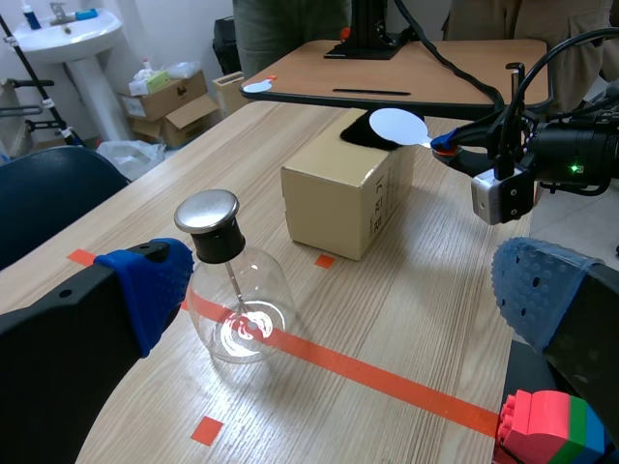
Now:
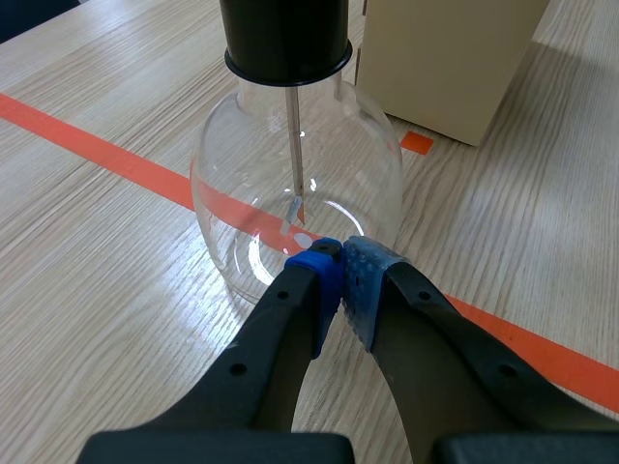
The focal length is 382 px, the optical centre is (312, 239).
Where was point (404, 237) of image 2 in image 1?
[309, 318]
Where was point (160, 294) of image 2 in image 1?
[174, 359]
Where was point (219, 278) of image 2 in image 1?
[205, 349]
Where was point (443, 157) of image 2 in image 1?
[339, 268]
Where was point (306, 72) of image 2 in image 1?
[225, 258]
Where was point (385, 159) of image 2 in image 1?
[275, 282]
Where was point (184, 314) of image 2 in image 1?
[186, 369]
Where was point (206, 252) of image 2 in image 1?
[198, 336]
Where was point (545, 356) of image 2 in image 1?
[375, 377]
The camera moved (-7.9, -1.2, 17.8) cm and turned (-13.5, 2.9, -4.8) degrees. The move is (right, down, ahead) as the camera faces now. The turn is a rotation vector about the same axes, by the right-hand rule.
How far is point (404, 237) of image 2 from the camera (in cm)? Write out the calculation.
Match in image 1: (309, 318)
Lens distortion: small
Corrected for the turn = (309, 318) rotated by (13.5, -2.9, 4.8) degrees = (287, 226)
Shift in x = 287 - 404 = -117 px
Pixels from centre = 287 - 312 = -25 px
Depth = (focal length · move right - pixels from centre · move ahead) / shift = (382 · (-7.9) - (-25) · 17.8) / (-117) = (-3017.8 - (-445)) / (-117) = -2572.8 / (-117) = 22.0 cm
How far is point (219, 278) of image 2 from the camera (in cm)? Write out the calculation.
Match in image 1: (205, 349)
Lens distortion: small
Corrected for the turn = (205, 349) rotated by (13.5, -2.9, 4.8) degrees = (183, 247)
Shift in x = 183 - 219 = -36 px
Pixels from centre = 183 - 312 = -129 px
Depth = (focal length · move right - pixels from centre · move ahead) / shift = (382 · (-7.9) - (-129) · 17.8) / (-36) = (-3017.8 - (-2296.2)) / (-36) = -721.6 / (-36) = 20.0 cm
